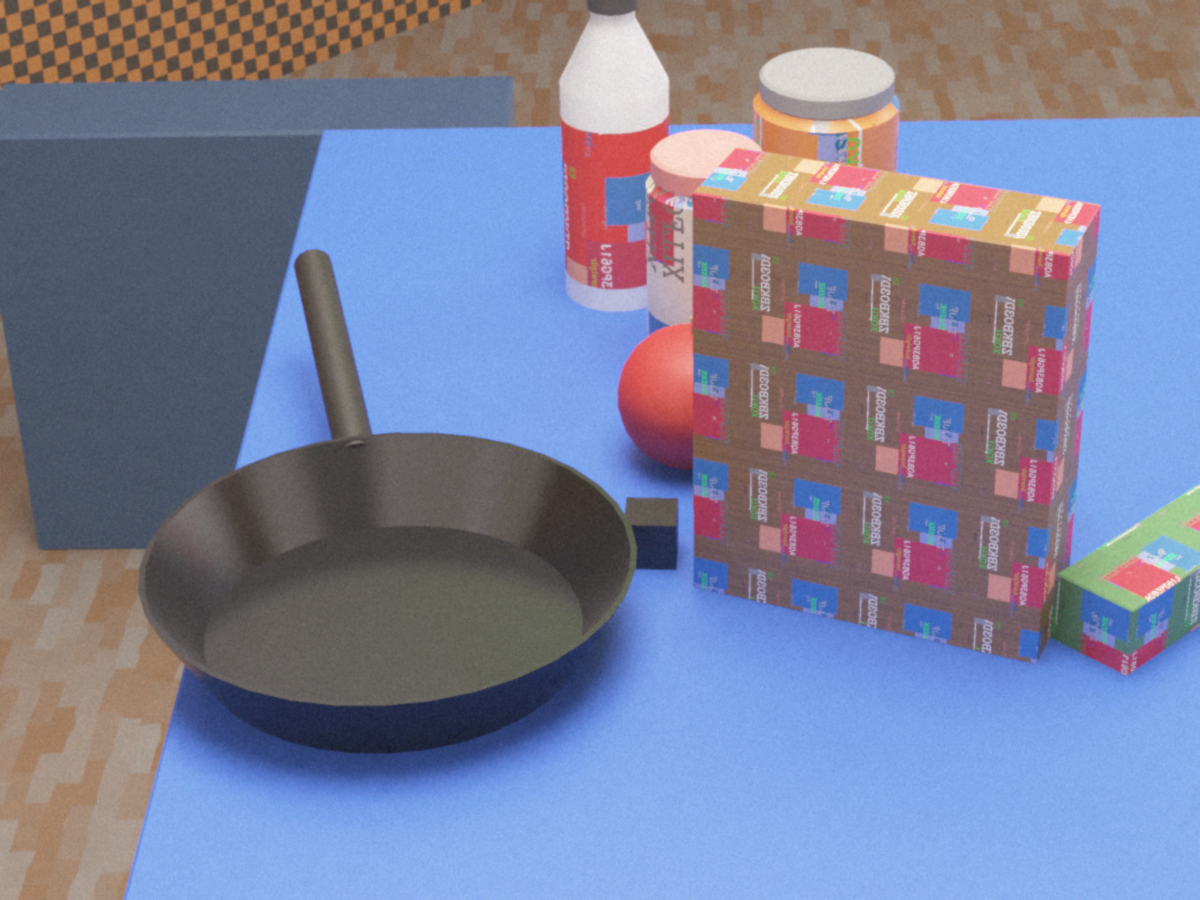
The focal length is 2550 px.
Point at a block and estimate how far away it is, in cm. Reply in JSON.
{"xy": [654, 531], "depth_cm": 128.8}
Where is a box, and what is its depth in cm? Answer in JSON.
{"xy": [888, 396], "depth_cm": 118.2}
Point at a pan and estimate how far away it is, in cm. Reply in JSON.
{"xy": [385, 573], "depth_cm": 129.5}
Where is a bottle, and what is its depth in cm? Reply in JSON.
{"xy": [609, 156], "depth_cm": 149.1}
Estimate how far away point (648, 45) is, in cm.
148.7
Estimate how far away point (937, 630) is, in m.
1.24
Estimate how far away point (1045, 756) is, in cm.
116.1
